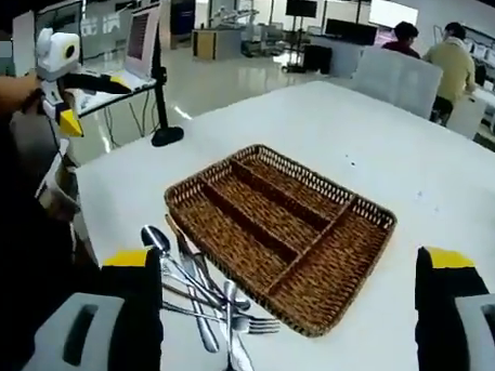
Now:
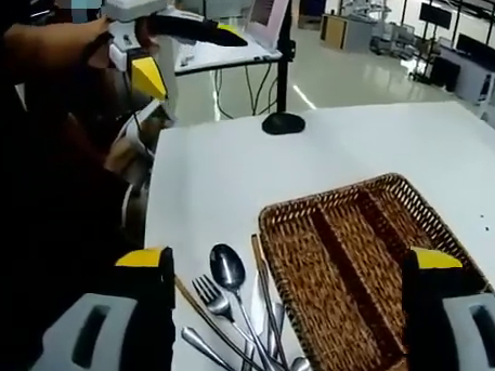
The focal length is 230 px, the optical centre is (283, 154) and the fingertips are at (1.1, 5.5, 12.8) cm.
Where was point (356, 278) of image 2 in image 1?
[248, 220]
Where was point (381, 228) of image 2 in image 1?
[255, 183]
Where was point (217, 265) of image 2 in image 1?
[147, 240]
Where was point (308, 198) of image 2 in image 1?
[194, 176]
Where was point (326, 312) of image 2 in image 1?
[232, 246]
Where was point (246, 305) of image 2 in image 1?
[177, 260]
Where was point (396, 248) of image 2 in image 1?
[269, 192]
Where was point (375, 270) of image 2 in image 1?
[259, 211]
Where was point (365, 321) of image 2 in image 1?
[264, 245]
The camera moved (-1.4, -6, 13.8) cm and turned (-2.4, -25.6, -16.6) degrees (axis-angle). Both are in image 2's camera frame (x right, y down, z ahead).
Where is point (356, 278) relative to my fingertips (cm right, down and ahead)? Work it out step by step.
Same point in image 1: (248, 220)
Lens distortion: too large to triangulate
Depth ≈ 23.2 cm
Right of the camera ≈ 8.7 cm
Down from the camera ≈ 14.7 cm
Offset = (right, down, depth) - fingertips = (8.7, 14.7, 23.2) - (1.1, 5.5, 12.8) = (7.6, 9.2, 10.4) cm
Would closing now pinch that exact spot? no
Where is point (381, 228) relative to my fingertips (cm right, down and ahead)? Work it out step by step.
Same point in image 1: (255, 183)
Lens distortion: too large to triangulate
Depth ≈ 30.6 cm
Right of the camera ≈ 14.6 cm
Down from the camera ≈ 11.1 cm
Offset = (right, down, depth) - fingertips = (14.6, 11.1, 30.6) - (1.1, 5.5, 12.8) = (13.5, 5.6, 17.8) cm
Would closing now pinch that exact spot? no
